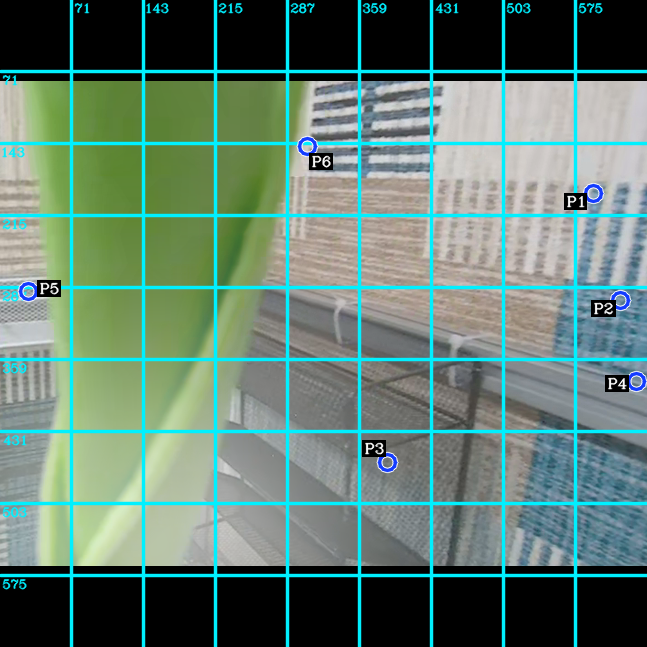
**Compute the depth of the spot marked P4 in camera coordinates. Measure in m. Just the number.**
0.474

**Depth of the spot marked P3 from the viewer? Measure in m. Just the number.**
0.668

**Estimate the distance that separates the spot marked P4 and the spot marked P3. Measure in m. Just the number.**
0.249

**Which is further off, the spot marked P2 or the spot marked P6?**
spot marked P6

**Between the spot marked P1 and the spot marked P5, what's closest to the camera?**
spot marked P1

